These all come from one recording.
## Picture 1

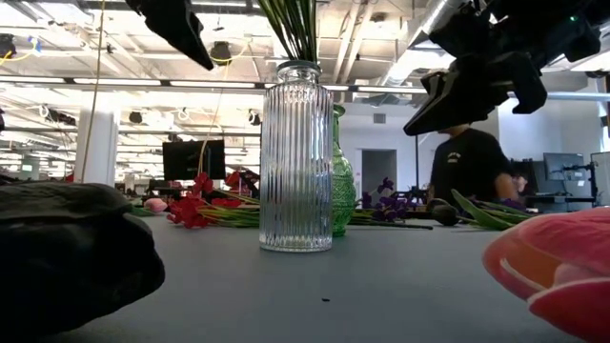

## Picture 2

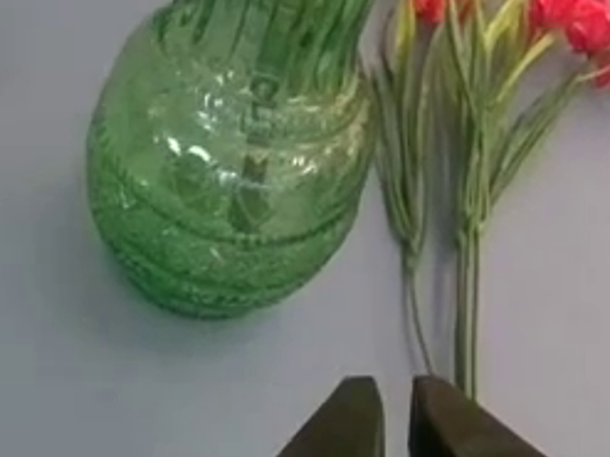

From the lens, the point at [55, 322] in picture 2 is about 22.8 centimetres away.
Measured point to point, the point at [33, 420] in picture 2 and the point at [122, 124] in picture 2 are 8.3 centimetres apart.
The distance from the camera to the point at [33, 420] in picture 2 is 21.0 centimetres.
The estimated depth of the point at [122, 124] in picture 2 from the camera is 19.1 centimetres.
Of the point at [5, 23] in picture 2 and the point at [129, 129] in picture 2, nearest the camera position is the point at [129, 129] in picture 2.
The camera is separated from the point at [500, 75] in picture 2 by 32.4 centimetres.
